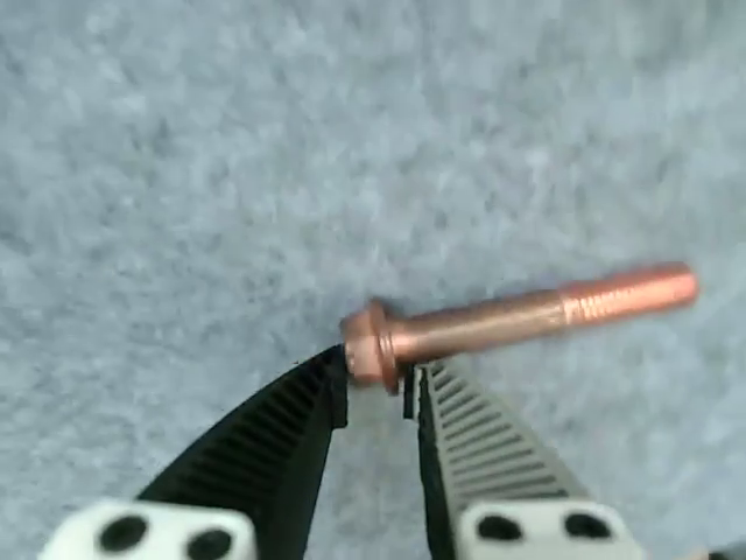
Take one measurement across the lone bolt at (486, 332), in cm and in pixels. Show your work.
Actual span ≈ 6.7 cm
Endpoints: (344, 350), (643, 314)
Apparent span = √((643 - 344)² + (350 - 314)²) = 301 px
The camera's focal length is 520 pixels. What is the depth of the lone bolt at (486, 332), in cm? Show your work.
Depth = focal length · actual span / apparent span = 520 · 6.7 / 301 = 11.6 cm
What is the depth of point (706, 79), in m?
0.097
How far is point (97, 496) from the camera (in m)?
0.141
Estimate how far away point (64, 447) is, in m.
0.132
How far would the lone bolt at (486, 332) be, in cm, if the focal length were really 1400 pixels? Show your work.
Depth = focal length · actual span / apparent span = 1400 · 6.7 / 301 = 31.2 cm
